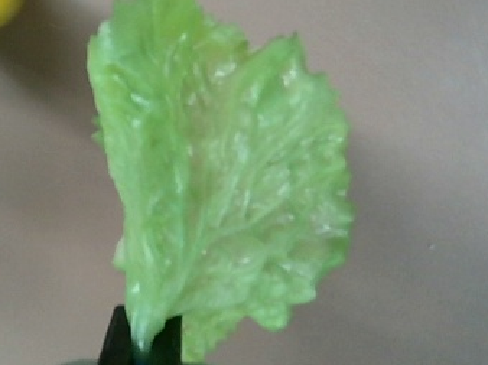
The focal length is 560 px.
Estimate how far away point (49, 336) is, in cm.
27.3
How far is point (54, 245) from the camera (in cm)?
26.4
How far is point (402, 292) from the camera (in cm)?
25.1
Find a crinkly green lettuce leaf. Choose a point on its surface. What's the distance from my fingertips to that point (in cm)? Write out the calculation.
Where the fingertips would meet: pixel (150, 342), depth ~ 16.4 cm
Crinkly green lettuce leaf: pixel (223, 136), depth ~ 14.0 cm
Forward = object depth - fingertip depth = 14.0 - 16.4 = -2.4 cm
Right of the fingertips ~ 2.0 cm
Down from the fingertips ~ -6.0 cm
Straight-line distance = sqrt(forward**2 + right**2 + down**2) = sqrt((-2.4)**2 + 2.0**2 + (-6.0)**2) = 6.8 cm
